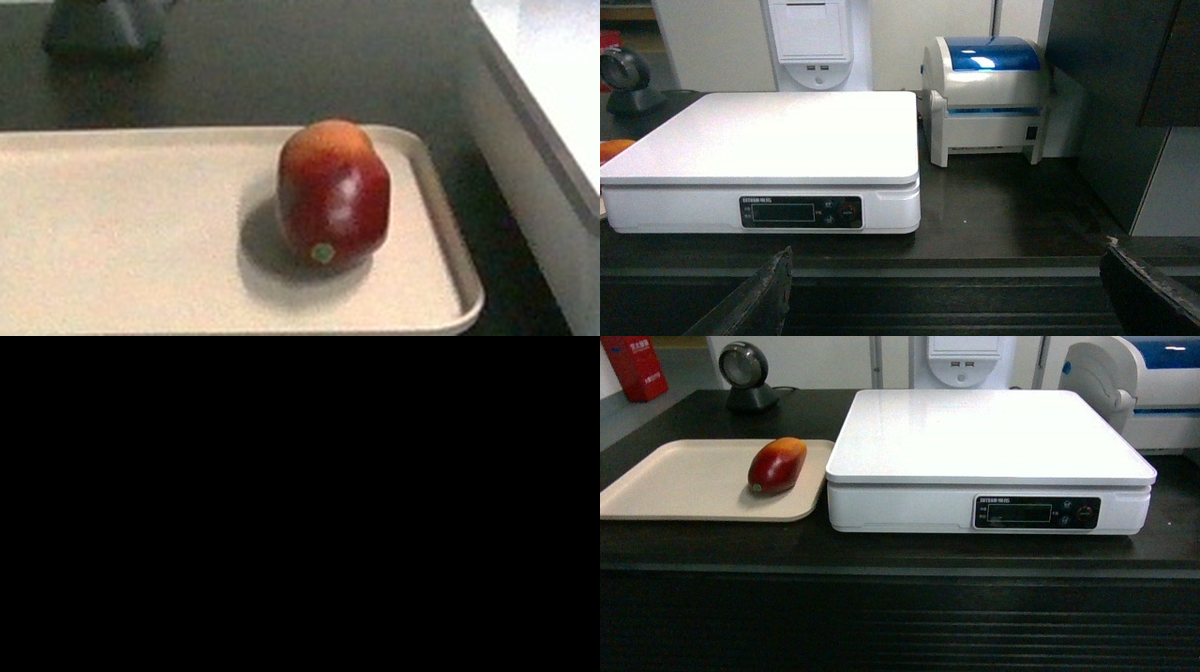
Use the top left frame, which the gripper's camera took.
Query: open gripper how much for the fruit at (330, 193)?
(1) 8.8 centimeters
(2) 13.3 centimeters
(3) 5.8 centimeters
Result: 3
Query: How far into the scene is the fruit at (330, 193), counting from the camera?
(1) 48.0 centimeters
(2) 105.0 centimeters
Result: 1
